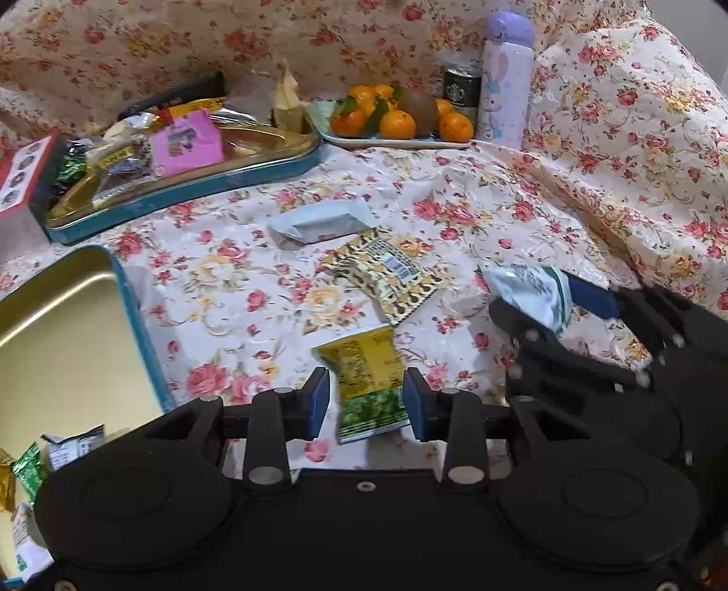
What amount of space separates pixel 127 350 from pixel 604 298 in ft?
1.01

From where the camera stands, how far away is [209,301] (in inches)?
8.67

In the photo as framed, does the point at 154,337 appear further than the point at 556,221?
No

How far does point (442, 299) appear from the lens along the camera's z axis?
0.24 meters

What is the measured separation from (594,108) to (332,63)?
1.098 ft

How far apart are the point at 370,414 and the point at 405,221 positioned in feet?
0.57

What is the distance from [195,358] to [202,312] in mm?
35

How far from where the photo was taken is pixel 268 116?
0.31 meters

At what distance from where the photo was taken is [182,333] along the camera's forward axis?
0.667 ft

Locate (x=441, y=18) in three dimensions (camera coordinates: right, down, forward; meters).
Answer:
(0.093, -0.349, 0.313)

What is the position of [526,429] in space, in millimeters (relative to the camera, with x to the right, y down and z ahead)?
(40, 34, 74)

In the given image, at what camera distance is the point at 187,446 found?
0.06 m

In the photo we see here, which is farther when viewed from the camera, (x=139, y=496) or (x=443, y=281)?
(x=443, y=281)

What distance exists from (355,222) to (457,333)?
0.374ft

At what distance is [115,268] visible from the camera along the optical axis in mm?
183

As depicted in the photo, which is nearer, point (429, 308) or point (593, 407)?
point (593, 407)

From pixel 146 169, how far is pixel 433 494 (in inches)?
12.69

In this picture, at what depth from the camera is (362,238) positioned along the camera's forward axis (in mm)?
253

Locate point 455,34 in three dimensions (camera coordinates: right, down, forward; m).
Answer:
(0.116, -0.343, 0.336)

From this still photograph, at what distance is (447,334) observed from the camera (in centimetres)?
22.5

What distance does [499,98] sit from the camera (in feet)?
1.12

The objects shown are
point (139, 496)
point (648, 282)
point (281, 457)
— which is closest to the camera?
point (139, 496)

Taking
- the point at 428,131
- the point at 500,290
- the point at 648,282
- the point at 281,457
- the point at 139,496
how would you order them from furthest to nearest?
the point at 428,131 → the point at 648,282 → the point at 500,290 → the point at 281,457 → the point at 139,496
